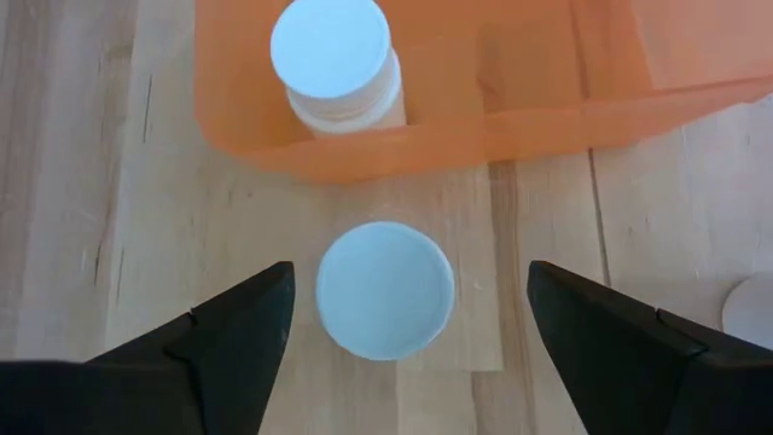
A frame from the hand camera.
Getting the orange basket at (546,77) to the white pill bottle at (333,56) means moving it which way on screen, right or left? left
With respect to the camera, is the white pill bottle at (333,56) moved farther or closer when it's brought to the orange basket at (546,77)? farther
